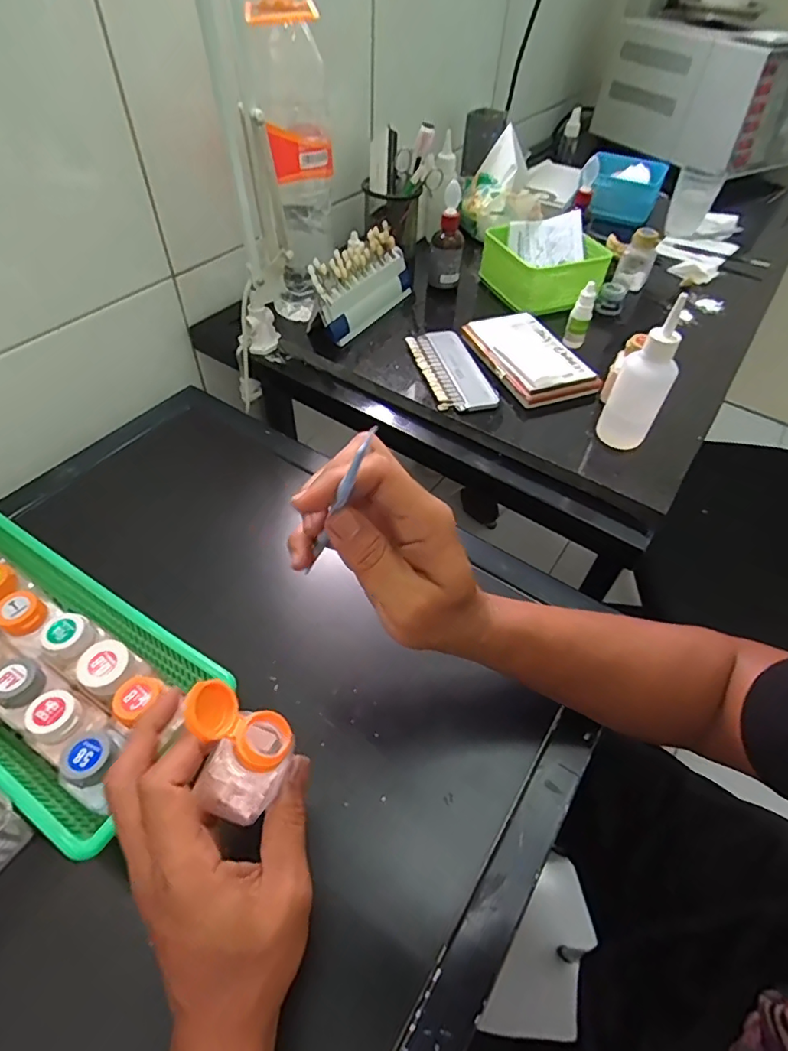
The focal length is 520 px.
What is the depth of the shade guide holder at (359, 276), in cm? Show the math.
Opposite edges: (317, 313), (401, 250)
Physical size ≈ 12.9 cm
Size in pixels = √((401 − 317)² + (313 − 250)²) = 105 px
Depth = focal length × physical size / size in pixels = 520 × 12.9 / 105 = 63.9 cm
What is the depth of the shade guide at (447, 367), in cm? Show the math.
Opposite edges: (432, 332), (474, 412)
Physical size ≈ 10.2 cm
Size in pixels = √((474 − 432)² + (412 − 332)²) = 90 px
Depth = focal length × physical size / size in pixels = 520 × 10.2 / 90 = 58.9 cm
